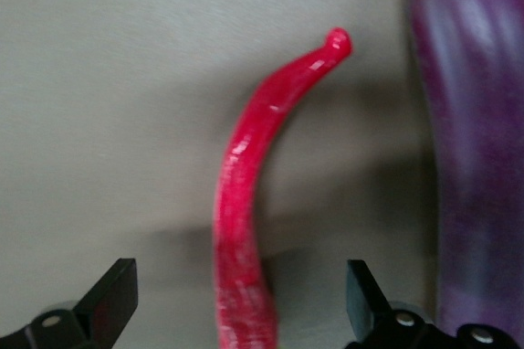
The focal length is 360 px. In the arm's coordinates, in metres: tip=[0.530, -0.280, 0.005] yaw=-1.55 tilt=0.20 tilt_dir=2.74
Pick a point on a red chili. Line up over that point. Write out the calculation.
Red chili: pixel (246, 314)
Going straight down, the gripper lands at: (242, 267)
Gap right in the picture ≈ 0.003 m
Gap up in the picture ≈ -0.021 m
Picture right, in the arm's axes = (cos(yaw), sin(yaw)) = (cos(-1.55), sin(-1.55)) = (0.021, -1.000)
Picture up, in the arm's axes = (-sin(yaw), cos(yaw)) = (1.000, 0.021)
Move = gap right * picture right + gap up * picture up = 0.003 * (0.021, -1.000) + (-0.021) * (1.000, 0.021) = (-0.021, -0.003) m
Goal = tip + move = (0.530, -0.280) + (-0.021, -0.003) = (0.509, -0.283) m
Distance to move = sqrt((-0.021)^2 + (-0.003)^2) = 0.021 m
Lined up already (within 0.02 m)? 0.021 >= 0.02, so no
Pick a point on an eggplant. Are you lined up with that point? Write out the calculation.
Eggplant: pixel (477, 38)
Going straight down, the gripper lands at: (242, 267)
Gap right in the picture ≈ 0.084 m
Gap up in the picture ≈ 0.101 m
Picture right, in the arm's axes = (cos(yaw), sin(yaw)) = (cos(-1.55), sin(-1.55)) = (0.021, -1.000)
Picture up, in the arm's axes = (-sin(yaw), cos(yaw)) = (1.000, 0.021)
Move = gap right * picture right + gap up * picture up = 0.084 * (0.021, -1.000) + 0.101 * (1.000, 0.021) = (0.103, -0.082) m
Goal = tip + move = (0.530, -0.280) + (0.103, -0.082) = (0.633, -0.362) m
Distance to move = sqrt(0.103^2 + (-0.082)^2) = 0.132 m
Lined up (within 0.02 m)? 0.132 >= 0.02, so no
